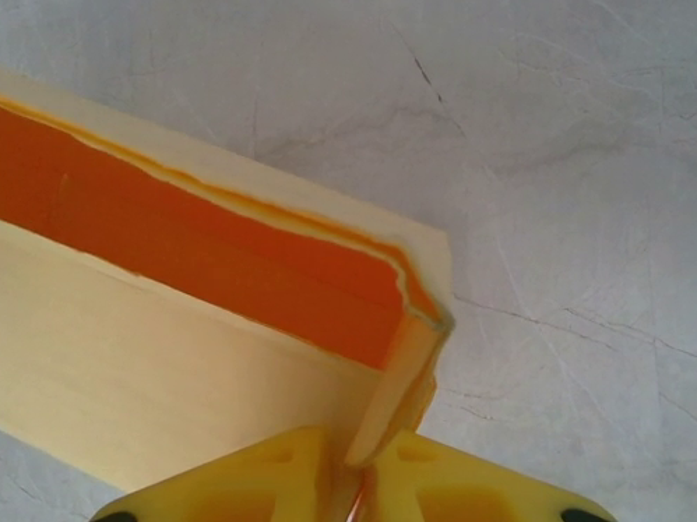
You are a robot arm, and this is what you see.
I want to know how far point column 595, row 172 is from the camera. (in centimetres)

Approximately 18.1 centimetres.

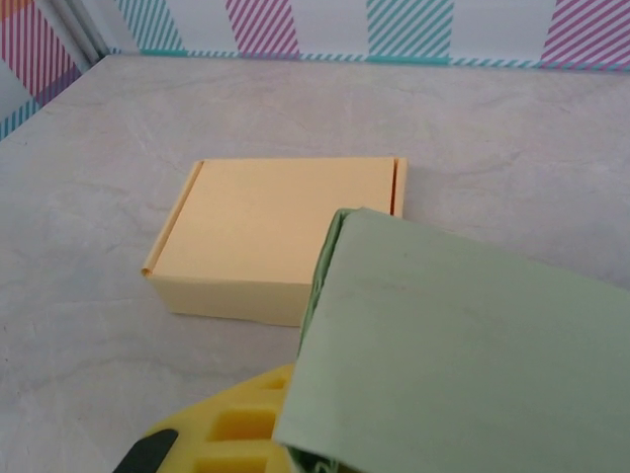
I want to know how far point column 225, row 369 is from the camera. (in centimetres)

Approximately 23.5 centimetres.

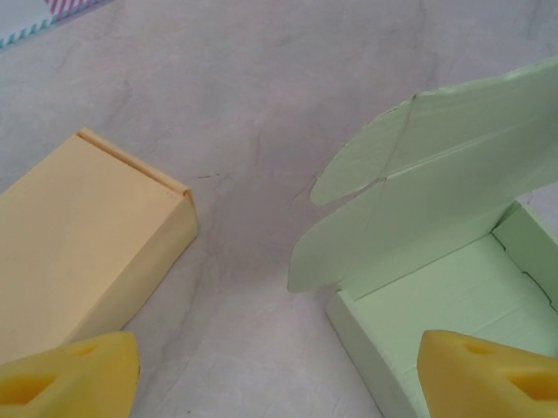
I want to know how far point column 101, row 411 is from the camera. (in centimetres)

Approximately 7.6 centimetres.

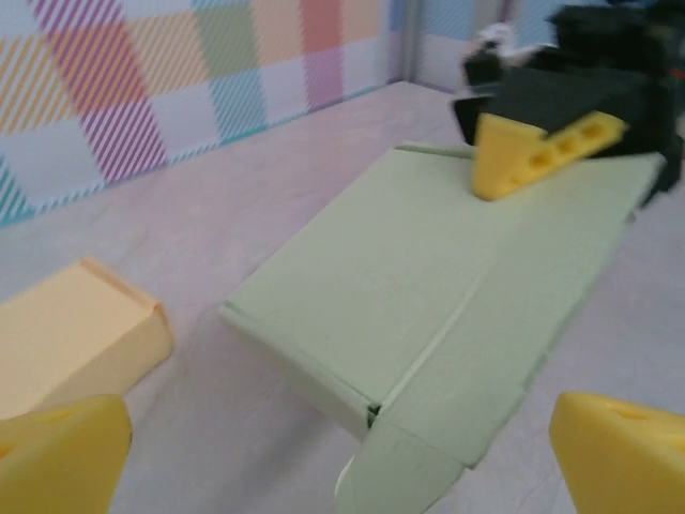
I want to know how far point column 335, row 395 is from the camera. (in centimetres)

Approximately 15.0 centimetres.

